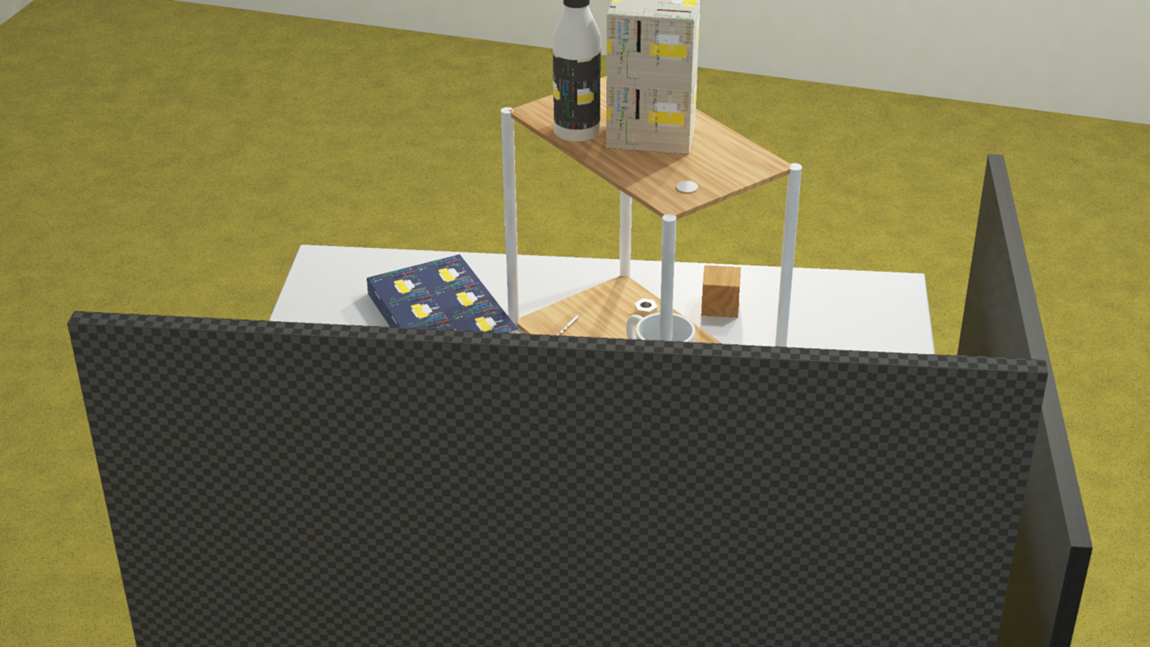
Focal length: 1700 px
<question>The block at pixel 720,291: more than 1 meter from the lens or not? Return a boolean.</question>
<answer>True</answer>
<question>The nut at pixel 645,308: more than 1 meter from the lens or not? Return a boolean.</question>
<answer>True</answer>
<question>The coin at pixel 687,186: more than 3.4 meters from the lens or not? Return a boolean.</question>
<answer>False</answer>
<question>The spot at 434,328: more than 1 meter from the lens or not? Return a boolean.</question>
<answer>True</answer>
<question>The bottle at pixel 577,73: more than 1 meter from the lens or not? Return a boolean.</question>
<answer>True</answer>
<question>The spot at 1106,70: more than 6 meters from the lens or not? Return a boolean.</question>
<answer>False</answer>
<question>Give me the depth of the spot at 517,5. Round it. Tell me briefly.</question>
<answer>Depth: 4.7 meters.</answer>
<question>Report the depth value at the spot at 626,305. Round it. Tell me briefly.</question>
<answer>Looks like 2.2 meters.</answer>
